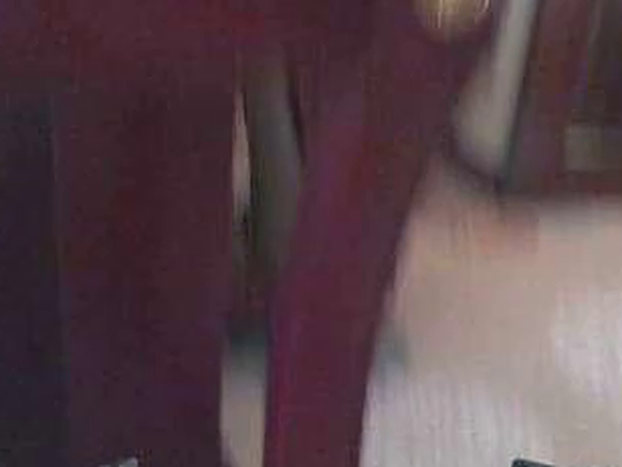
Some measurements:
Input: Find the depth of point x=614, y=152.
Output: 1.975 metres from the camera.
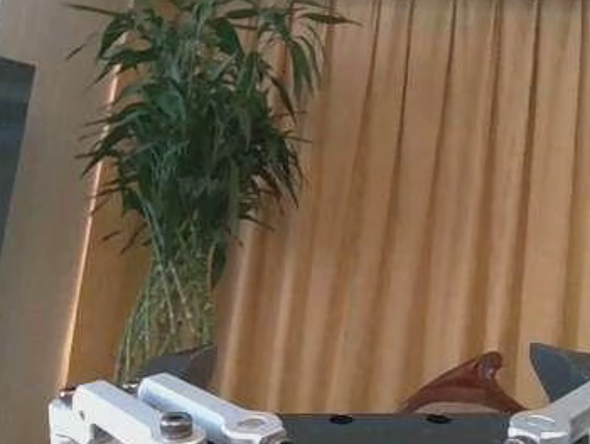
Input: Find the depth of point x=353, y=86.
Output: 2.818 metres from the camera.
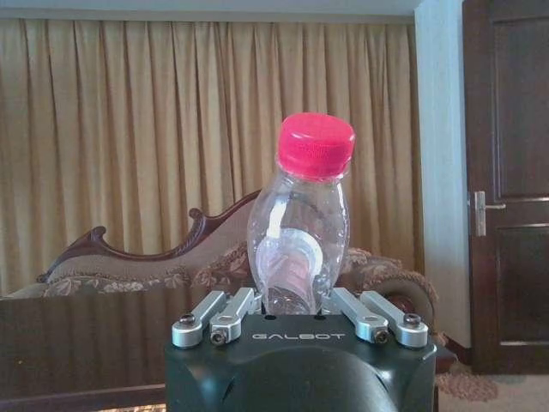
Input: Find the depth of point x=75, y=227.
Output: 2.421 metres from the camera.
